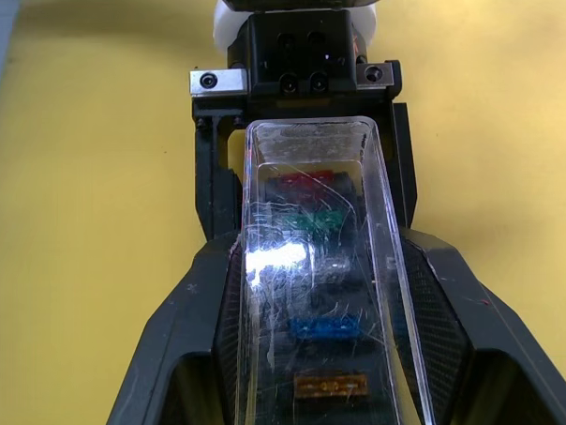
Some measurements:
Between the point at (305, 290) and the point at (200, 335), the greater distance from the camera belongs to the point at (305, 290).
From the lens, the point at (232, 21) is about 137 mm away.
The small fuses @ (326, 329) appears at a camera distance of 85 mm.
